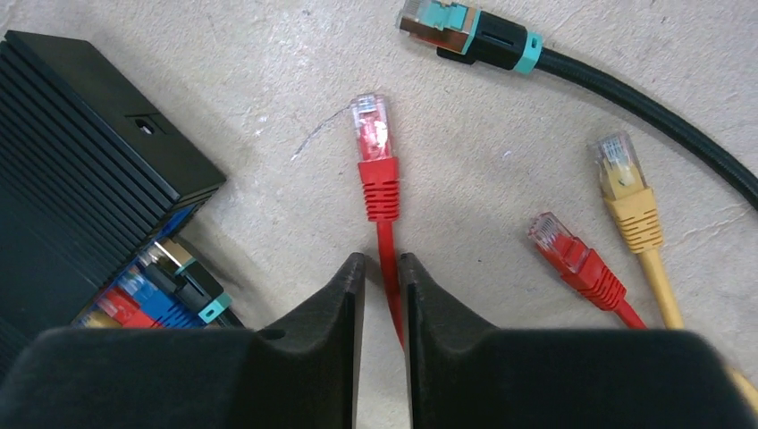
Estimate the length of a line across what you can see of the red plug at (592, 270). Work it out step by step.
Physical span ~ 1.4 cm
Opposite edges: (574, 288), (602, 261)
Apparent span = sqrt((602 - 574)**2 + (288 - 261)**2) = 39 px
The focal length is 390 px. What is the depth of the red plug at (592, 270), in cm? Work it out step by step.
Depth = focal length * physical span / apparent span = 390 * 1.4 / 39 = 14.0 cm
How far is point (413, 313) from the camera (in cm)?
9.3
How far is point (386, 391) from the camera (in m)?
0.17
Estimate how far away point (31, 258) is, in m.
0.13
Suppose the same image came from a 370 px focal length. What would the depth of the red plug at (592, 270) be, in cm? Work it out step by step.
Depth = focal length * physical span / apparent span = 370 * 1.4 / 39 = 13.3 cm
